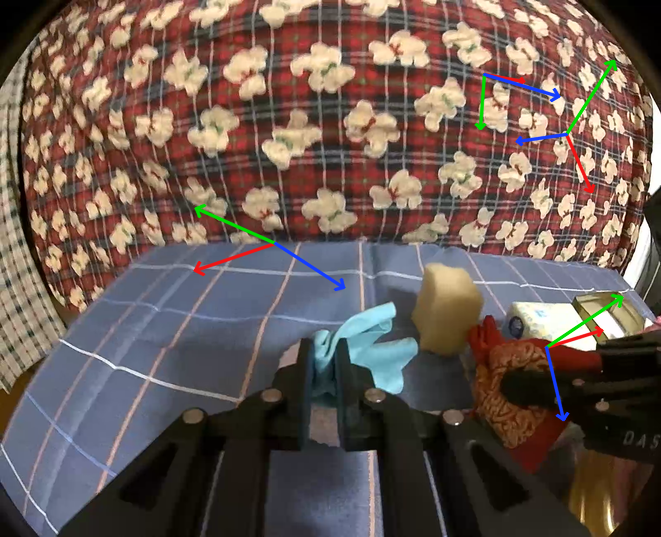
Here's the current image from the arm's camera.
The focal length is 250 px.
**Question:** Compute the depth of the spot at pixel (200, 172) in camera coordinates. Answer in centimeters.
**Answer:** Maybe 30.7 centimeters.

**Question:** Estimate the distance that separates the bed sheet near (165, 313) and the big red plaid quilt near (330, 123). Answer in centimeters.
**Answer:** 29.5 centimeters or so.

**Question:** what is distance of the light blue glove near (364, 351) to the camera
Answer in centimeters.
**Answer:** 12.9 centimeters from the camera.

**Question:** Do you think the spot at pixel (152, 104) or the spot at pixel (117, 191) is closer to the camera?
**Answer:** The nearer one is the spot at pixel (152, 104).

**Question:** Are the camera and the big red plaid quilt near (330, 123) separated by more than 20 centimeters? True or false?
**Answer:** True.

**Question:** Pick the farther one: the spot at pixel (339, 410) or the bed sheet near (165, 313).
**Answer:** The bed sheet near (165, 313), it's more distant.

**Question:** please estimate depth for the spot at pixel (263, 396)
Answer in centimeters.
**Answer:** Roughly 7.7 centimeters from the viewpoint.

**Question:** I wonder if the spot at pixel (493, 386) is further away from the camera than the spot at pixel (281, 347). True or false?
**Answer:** False.

